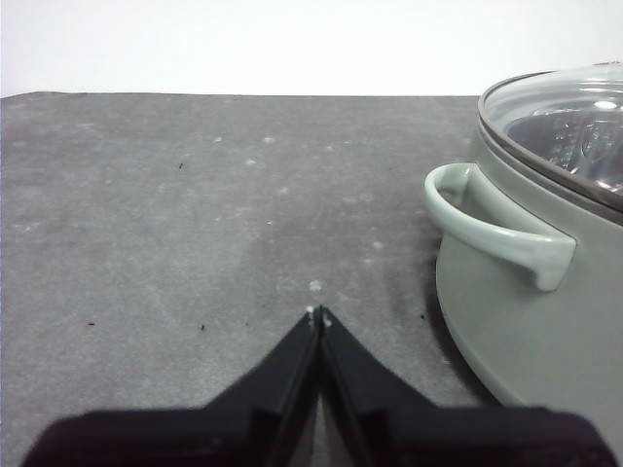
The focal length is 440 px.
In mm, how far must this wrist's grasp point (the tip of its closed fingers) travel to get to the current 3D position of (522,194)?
110

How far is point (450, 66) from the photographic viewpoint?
72.1 cm

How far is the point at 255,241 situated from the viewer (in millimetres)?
376

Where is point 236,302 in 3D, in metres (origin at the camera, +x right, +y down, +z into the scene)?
(-0.058, 0.048, 0.312)

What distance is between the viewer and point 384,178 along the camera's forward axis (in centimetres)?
48.0

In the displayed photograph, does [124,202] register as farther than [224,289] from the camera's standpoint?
Yes

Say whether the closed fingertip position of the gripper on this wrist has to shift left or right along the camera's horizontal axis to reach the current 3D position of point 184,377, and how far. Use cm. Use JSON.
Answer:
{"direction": "left", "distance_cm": 7.8}

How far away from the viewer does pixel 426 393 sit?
25.3 centimetres

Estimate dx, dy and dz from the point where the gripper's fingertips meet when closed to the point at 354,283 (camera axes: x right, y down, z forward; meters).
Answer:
(0.027, 0.010, 0.200)

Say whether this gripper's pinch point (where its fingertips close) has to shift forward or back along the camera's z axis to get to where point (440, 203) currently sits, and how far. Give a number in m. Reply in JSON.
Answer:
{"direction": "forward", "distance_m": 0.053}

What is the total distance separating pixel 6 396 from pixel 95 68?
604mm

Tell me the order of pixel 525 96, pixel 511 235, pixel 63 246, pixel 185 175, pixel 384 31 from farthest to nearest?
pixel 384 31 → pixel 185 175 → pixel 63 246 → pixel 525 96 → pixel 511 235

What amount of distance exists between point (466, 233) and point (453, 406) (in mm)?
120

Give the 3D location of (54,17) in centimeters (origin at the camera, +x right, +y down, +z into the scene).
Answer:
(-39.6, -32.6, 66.2)

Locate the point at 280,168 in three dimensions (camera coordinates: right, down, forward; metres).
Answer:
(-0.043, -0.074, 0.496)

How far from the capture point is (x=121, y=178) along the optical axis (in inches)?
18.45

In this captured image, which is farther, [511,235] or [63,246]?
[63,246]

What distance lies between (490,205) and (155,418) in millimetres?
178

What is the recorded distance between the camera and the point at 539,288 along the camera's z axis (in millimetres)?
176

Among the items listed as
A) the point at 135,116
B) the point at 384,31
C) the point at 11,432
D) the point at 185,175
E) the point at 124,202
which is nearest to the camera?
the point at 11,432

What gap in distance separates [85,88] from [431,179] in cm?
70.2

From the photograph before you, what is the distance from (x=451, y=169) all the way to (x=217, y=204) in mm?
263

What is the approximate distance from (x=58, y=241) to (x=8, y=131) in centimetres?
31.4

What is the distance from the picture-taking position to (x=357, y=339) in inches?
11.26

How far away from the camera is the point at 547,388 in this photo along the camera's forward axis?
0.193 m

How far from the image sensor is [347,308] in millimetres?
309

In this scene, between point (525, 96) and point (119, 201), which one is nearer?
point (525, 96)
